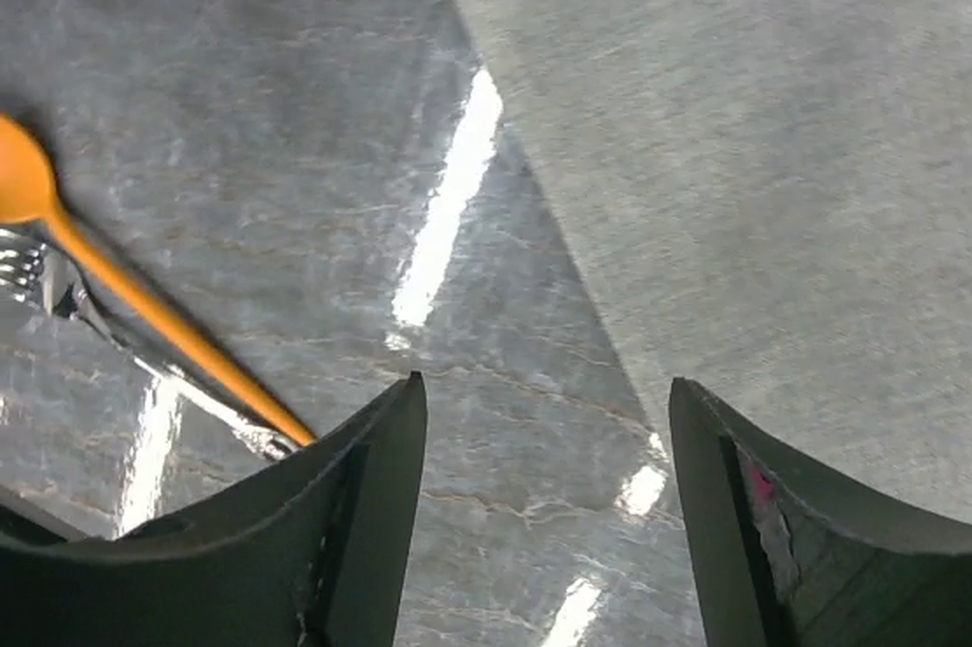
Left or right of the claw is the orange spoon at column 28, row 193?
left
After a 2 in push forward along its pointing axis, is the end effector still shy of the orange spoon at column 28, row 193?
yes
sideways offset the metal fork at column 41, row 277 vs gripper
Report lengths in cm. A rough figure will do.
left 19 cm
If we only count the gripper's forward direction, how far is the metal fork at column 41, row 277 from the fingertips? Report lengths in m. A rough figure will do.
0.09 m
